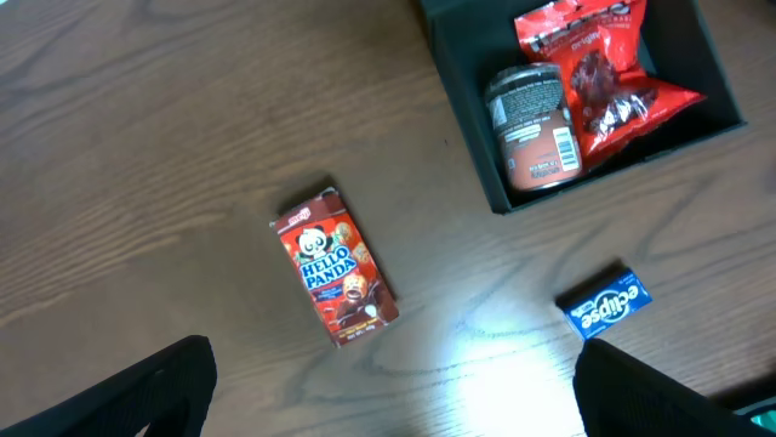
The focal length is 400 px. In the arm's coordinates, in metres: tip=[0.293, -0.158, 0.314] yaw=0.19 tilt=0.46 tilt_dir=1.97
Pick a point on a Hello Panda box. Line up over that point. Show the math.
Hello Panda box: at (324, 244)
Spot straight below the gripper: (421, 248)
Gap right in the image ≈ -0.093 m
Gap up in the image ≈ 0.006 m
Image right, in the arm's axes = (cos(yaw), sin(yaw)) = (cos(0.19), sin(0.19)) = (0.982, 0.189)
Image up, in the arm's axes = (-sin(yaw), cos(yaw)) = (-0.189, 0.982)
Move = gap right × image right + gap up × image up = -0.093 × (0.982, 0.189) + 0.006 × (-0.189, 0.982) = (-0.092, -0.012) m
Goal = tip + move = (0.293, -0.158) + (-0.092, -0.012) = (0.201, -0.170) m
Distance to move = √((-0.092)² + (-0.012)²) = 0.093 m
Already lined up (within 0.02 m)? 0.093 ≥ 0.02, so no
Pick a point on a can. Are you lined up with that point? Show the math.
Can: at (524, 92)
Spot straight below the gripper: (421, 248)
Gap right in the image ≈ 0.089 m
Gap up in the image ≈ 0.141 m
Image right, in the arm's axes = (cos(yaw), sin(yaw)) = (cos(0.19), sin(0.19)) = (0.982, 0.189)
Image up, in the arm's axes = (-sin(yaw), cos(yaw)) = (-0.189, 0.982)
Move = gap right × image right + gap up × image up = 0.089 × (0.982, 0.189) + 0.141 × (-0.189, 0.982) = (0.061, 0.155) m
Goal = tip + move = (0.293, -0.158) + (0.061, 0.155) = (0.354, -0.003) m
Distance to move = √(0.061² + 0.155²) = 0.167 m
Lined up (within 0.02 m)? 0.167 ≥ 0.02, so no
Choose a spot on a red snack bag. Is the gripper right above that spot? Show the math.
Red snack bag: at (577, 34)
Spot straight below the gripper: (421, 248)
Gap right in the image ≈ 0.142 m
Gap up in the image ≈ 0.202 m
Image right, in the arm's axes = (cos(yaw), sin(yaw)) = (cos(0.19), sin(0.19)) = (0.982, 0.189)
Image up, in the arm's axes = (-sin(yaw), cos(yaw)) = (-0.189, 0.982)
Move = gap right × image right + gap up × image up = 0.142 × (0.982, 0.189) + 0.202 × (-0.189, 0.982) = (0.101, 0.225) m
Goal = tip + move = (0.293, -0.158) + (0.101, 0.225) = (0.394, 0.067) m
Distance to move = √(0.101² + 0.225²) = 0.247 m
Lined up (within 0.02 m)? 0.247 ≥ 0.02, so no
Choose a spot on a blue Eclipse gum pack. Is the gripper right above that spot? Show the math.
Blue Eclipse gum pack: at (618, 299)
Spot straight below the gripper: (421, 248)
Gap right in the image ≈ 0.192 m
Gap up in the image ≈ -0.043 m
Image right, in the arm's axes = (cos(yaw), sin(yaw)) = (cos(0.19), sin(0.19)) = (0.982, 0.189)
Image up, in the arm's axes = (-sin(yaw), cos(yaw)) = (-0.189, 0.982)
Move = gap right × image right + gap up × image up = 0.192 × (0.982, 0.189) + (-0.043) × (-0.189, 0.982) = (0.197, -0.006) m
Goal = tip + move = (0.293, -0.158) + (0.197, -0.006) = (0.490, -0.164) m
Distance to move = √(0.197² + (-0.006)²) = 0.197 m
Lined up (within 0.02 m)? 0.197 ≥ 0.02, so no
